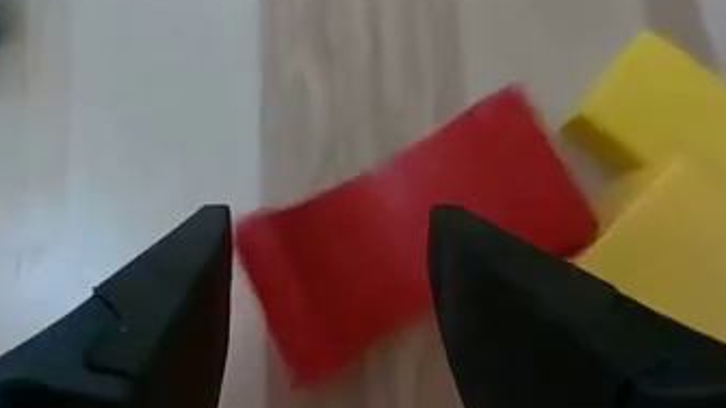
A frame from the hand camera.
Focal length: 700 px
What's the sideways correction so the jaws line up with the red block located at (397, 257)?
Right: 16 millimeters
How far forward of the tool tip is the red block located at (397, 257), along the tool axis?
21 millimeters
